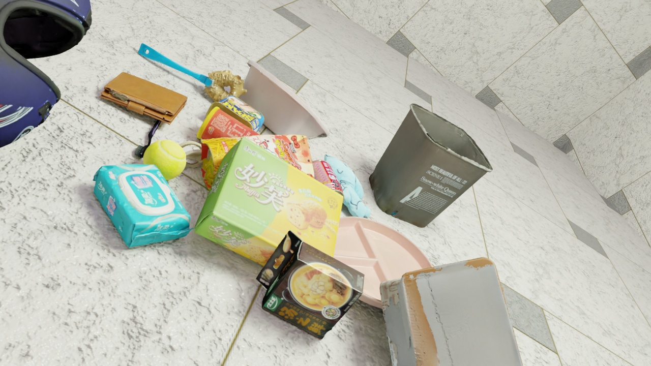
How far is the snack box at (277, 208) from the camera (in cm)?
73.7
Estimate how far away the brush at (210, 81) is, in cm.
104.0
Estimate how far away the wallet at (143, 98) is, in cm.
88.2
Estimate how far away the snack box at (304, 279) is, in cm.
66.1
